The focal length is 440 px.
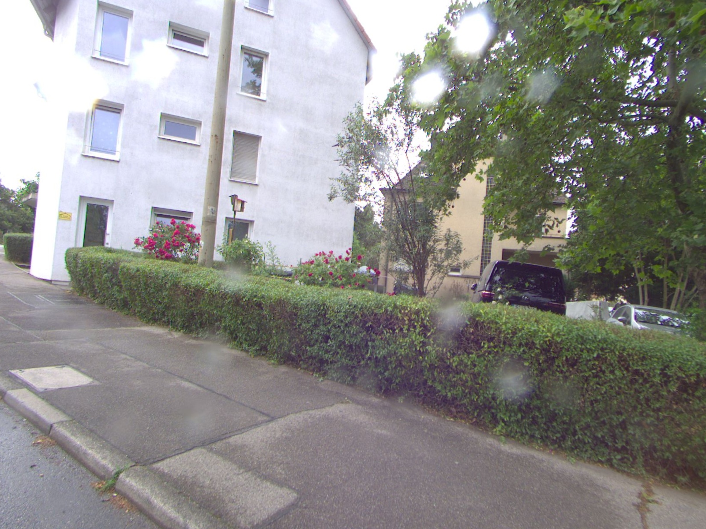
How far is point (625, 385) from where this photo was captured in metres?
3.22

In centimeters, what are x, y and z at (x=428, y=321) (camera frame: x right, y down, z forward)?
(76, 55, 431)

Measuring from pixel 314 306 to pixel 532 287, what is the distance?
5.89m

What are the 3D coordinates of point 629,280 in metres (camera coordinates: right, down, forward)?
(14.09, 0.78, 21.73)

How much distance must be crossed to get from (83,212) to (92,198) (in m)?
0.46

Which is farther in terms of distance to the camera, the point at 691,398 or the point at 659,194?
the point at 659,194

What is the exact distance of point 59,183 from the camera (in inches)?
498

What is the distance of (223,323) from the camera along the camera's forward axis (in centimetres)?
644

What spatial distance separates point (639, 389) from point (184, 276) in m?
6.27

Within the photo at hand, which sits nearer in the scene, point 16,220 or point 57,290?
point 57,290

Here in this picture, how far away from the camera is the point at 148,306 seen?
7908mm

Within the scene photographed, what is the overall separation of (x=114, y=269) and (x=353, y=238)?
839 cm

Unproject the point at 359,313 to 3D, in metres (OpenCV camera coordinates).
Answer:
(0.07, 0.53, 4.84)

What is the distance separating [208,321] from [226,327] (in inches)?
20.2

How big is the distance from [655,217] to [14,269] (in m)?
19.3

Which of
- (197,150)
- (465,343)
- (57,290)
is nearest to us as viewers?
(465,343)

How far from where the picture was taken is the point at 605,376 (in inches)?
136

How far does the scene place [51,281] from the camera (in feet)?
40.9

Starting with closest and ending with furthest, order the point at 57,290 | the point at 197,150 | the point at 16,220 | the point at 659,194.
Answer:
1. the point at 659,194
2. the point at 57,290
3. the point at 197,150
4. the point at 16,220

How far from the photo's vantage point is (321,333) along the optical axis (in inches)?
204

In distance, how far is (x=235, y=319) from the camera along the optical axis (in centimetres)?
626

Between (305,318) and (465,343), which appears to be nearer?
(465,343)

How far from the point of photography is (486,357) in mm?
3929
